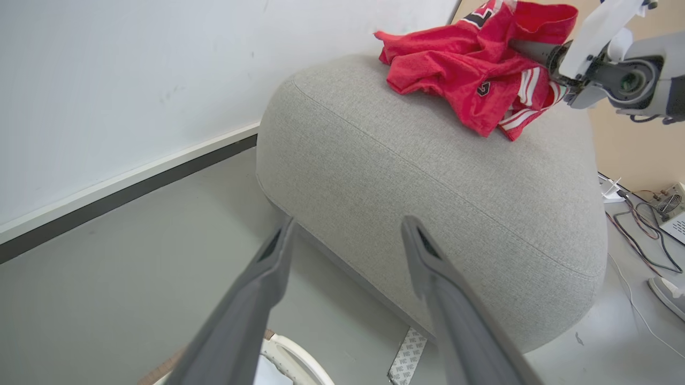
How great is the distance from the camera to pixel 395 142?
1.148ft

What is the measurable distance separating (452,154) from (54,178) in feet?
2.057

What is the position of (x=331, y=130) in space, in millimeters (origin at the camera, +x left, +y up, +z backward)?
(17, 103, -370)

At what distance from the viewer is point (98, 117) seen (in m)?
0.412

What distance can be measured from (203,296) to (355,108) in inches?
16.41

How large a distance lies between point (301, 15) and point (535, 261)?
0.698 meters

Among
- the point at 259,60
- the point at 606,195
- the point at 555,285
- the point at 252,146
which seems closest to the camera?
the point at 555,285

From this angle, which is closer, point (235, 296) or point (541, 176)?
point (235, 296)

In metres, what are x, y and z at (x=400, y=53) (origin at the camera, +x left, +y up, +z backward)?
(-0.087, 0.233, -0.402)

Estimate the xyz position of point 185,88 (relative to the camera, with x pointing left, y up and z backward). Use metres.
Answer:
(0.312, 0.227, -0.505)

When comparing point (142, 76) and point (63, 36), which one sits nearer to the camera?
point (63, 36)

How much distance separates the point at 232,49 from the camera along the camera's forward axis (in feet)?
1.754

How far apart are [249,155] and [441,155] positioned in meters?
0.562

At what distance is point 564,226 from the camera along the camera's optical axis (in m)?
0.313

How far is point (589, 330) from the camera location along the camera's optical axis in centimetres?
65.5

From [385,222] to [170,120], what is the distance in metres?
0.477

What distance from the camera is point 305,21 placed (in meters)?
0.642

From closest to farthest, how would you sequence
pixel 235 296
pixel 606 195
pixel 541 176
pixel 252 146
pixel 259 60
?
pixel 235 296, pixel 541 176, pixel 259 60, pixel 252 146, pixel 606 195

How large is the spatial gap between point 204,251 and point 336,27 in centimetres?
69.8

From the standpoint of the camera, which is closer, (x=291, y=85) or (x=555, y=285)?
(x=555, y=285)

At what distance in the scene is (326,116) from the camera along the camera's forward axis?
37.3cm

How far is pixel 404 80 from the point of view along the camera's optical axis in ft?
1.228

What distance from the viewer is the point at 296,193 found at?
0.445 meters
